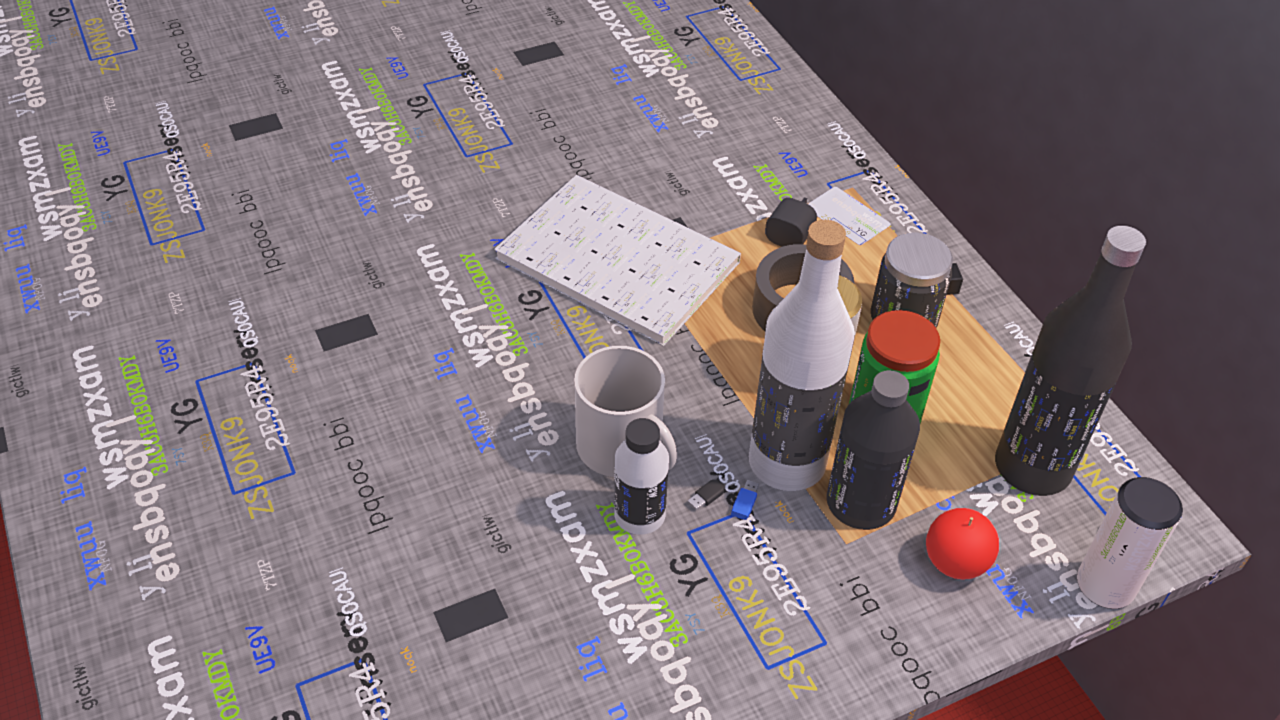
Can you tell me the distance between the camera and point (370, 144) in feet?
5.183

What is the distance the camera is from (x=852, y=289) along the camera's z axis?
49.78 inches

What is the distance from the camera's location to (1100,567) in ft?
3.762

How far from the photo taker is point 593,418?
1208mm

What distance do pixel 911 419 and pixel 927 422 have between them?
17.9 cm

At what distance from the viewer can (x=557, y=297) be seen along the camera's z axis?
55.87 inches

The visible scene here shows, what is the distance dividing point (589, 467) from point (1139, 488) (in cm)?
49.5

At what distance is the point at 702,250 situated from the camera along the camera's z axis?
4.756 ft

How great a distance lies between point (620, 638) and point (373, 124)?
762 millimetres

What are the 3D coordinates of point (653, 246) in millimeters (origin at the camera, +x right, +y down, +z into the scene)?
(15, -125, 1452)

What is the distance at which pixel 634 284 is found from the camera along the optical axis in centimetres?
141.3

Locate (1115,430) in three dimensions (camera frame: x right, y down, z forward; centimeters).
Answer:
(47.4, 7.0, 131.4)

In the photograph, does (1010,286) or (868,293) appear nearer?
(868,293)

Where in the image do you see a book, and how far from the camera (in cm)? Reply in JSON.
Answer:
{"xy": [619, 258], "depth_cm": 143.8}

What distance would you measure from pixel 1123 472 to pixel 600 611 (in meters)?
0.529

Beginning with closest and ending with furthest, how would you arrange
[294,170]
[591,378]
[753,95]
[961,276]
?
[591,378], [961,276], [294,170], [753,95]

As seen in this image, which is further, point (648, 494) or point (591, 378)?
point (591, 378)

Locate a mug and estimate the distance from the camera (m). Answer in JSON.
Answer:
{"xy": [616, 391], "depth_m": 1.292}

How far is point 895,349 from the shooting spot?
1.217m
